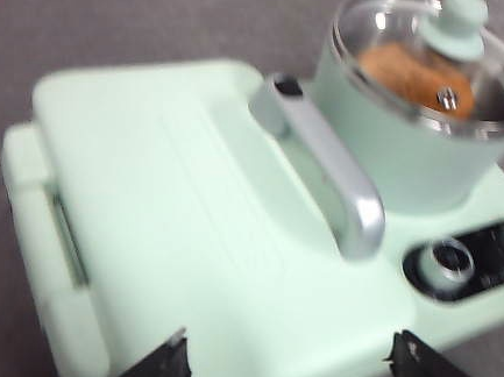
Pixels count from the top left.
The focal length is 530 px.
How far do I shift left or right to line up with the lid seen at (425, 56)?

Right by 3.6 inches

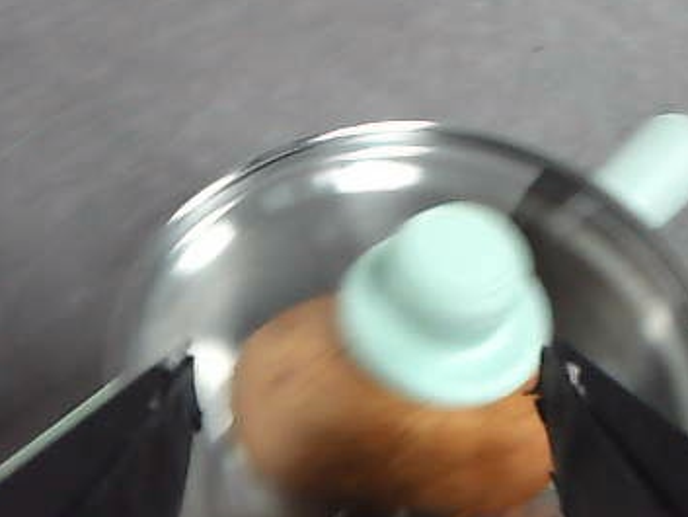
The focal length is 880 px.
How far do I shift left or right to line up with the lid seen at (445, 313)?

Right by 0.6 inches

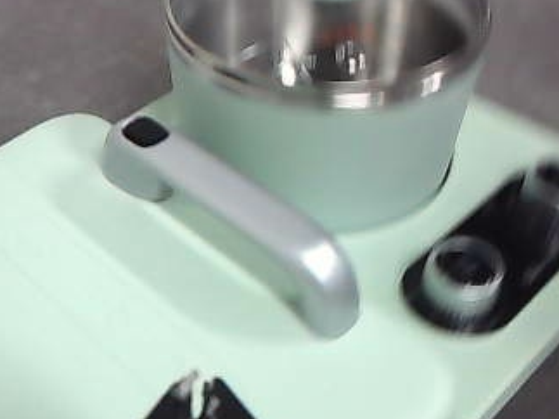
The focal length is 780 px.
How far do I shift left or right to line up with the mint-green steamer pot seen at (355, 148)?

Right by 2.7 inches

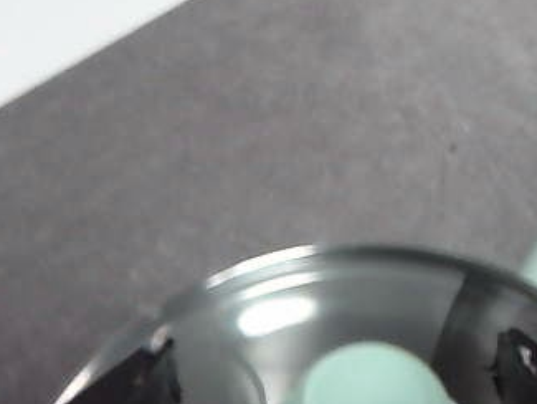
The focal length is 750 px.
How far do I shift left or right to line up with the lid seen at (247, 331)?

Left by 1.1 inches

